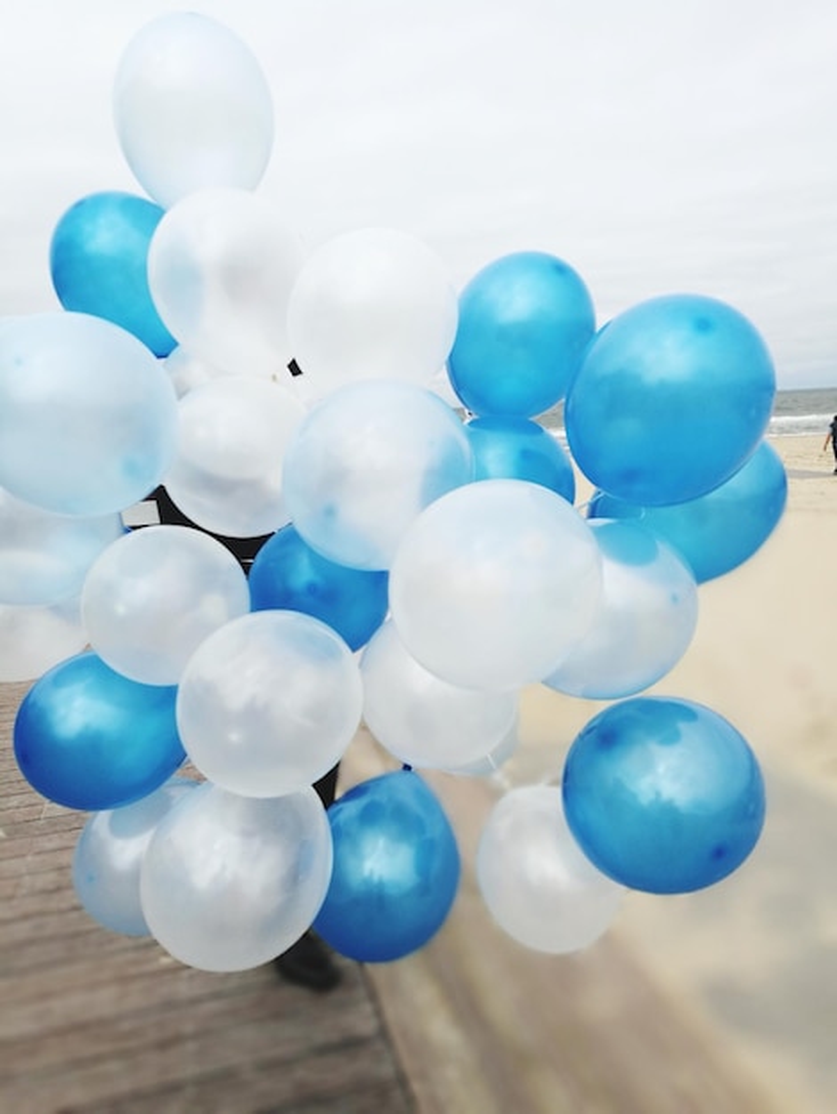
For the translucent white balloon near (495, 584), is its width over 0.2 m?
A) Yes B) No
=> A) Yes
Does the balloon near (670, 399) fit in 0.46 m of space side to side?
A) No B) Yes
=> B) Yes
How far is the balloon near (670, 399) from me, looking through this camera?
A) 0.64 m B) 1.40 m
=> B) 1.40 m
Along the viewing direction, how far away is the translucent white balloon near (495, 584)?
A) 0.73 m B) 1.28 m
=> B) 1.28 m
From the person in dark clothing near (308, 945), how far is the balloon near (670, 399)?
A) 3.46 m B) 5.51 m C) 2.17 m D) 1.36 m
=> D) 1.36 m
